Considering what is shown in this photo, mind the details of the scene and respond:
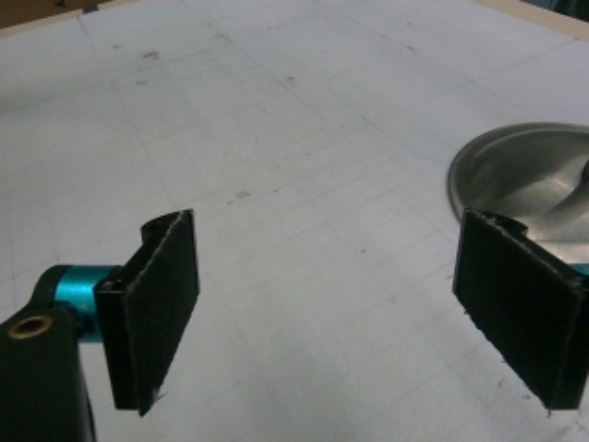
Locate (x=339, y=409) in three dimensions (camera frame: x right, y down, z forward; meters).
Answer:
(0.018, 0.075, 0.159)

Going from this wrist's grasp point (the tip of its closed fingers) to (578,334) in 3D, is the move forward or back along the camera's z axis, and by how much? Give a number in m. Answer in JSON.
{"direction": "back", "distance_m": 0.043}

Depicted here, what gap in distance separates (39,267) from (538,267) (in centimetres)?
23.7

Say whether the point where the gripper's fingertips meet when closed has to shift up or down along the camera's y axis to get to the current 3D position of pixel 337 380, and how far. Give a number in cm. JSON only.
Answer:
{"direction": "down", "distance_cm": 6.0}

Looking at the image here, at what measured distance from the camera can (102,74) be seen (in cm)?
37.4

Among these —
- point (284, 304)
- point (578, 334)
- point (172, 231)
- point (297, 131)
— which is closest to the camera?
point (578, 334)

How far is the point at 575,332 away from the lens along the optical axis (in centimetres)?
7.0

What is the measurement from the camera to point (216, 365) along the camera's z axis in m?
0.175

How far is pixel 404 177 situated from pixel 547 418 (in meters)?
0.143

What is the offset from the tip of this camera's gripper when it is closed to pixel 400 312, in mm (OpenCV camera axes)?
(43, 36, 75)

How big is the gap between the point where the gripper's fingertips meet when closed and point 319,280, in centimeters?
9.2

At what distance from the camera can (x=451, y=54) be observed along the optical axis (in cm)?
35.6

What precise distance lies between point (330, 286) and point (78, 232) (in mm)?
154

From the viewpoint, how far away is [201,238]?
0.226m

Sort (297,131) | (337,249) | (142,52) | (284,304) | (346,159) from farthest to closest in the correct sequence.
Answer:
(142,52), (297,131), (346,159), (337,249), (284,304)

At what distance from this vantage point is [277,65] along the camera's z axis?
0.362 meters

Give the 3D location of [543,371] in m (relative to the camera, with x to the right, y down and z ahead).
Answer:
(0.047, 0.028, 0.076)

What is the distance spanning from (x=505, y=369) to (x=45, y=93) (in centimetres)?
41.0

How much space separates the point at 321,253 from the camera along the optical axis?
0.214 metres

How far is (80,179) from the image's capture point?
270 millimetres

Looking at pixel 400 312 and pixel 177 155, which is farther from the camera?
pixel 177 155

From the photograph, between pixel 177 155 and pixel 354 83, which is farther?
pixel 354 83

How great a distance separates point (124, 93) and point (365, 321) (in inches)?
11.49

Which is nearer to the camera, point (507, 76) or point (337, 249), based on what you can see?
point (337, 249)

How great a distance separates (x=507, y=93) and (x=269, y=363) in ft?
0.886

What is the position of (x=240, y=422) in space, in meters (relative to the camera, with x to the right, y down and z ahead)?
(-0.022, 0.080, 0.158)

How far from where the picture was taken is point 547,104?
0.293 metres
